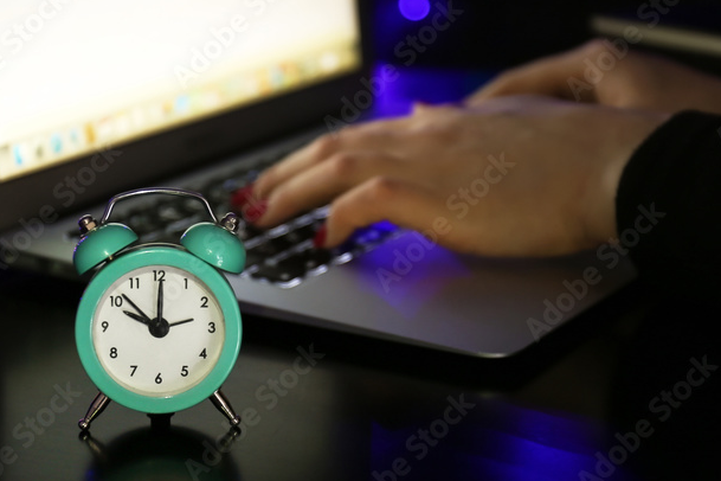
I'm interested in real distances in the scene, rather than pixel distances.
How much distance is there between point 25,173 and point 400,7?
1315 millimetres

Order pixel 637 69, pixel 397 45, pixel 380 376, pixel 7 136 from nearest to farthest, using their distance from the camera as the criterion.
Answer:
pixel 380 376, pixel 7 136, pixel 637 69, pixel 397 45

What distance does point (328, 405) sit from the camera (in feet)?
2.07

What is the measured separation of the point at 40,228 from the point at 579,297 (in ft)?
1.30

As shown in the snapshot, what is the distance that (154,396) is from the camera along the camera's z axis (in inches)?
23.2

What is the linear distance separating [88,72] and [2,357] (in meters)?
0.30

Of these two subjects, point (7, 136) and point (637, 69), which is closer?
point (7, 136)

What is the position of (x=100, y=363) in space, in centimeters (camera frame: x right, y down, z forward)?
(-14, 6, 59)

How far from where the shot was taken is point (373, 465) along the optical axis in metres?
0.56

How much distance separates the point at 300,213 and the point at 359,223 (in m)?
0.11

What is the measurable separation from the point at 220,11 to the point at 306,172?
0.24m

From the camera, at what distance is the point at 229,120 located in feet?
3.51

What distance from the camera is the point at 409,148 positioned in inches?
35.7

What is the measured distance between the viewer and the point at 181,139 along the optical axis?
1010 millimetres

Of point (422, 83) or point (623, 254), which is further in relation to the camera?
point (422, 83)

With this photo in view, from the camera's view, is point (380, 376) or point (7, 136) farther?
point (7, 136)

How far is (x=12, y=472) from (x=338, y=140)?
446 mm

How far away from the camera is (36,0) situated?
853 millimetres

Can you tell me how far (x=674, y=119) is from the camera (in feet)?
2.61

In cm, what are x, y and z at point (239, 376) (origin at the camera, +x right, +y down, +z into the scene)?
(-7, 8, 67)

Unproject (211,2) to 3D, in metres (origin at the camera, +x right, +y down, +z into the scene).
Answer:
(-0.14, -0.22, 1.03)

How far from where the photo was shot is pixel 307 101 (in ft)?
3.90

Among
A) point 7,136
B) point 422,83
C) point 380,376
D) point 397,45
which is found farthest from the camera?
point 397,45
